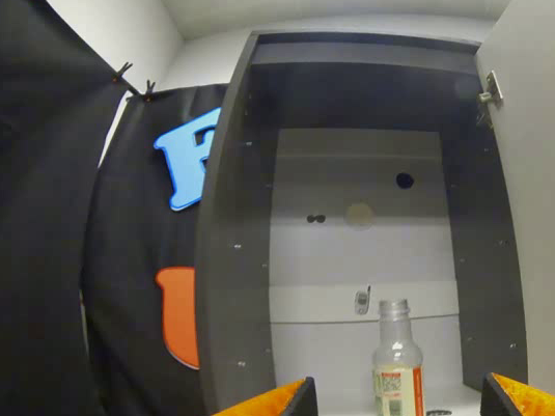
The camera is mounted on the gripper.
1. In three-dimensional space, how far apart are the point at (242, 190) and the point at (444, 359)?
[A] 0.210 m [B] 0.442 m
B
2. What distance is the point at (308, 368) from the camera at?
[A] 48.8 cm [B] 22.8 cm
A
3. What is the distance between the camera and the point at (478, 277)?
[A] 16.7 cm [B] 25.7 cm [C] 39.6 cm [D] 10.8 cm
C
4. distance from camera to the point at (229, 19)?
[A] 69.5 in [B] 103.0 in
A
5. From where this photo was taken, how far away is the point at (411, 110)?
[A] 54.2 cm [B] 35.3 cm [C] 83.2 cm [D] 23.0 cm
A
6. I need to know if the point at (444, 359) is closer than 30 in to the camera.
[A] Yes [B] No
A
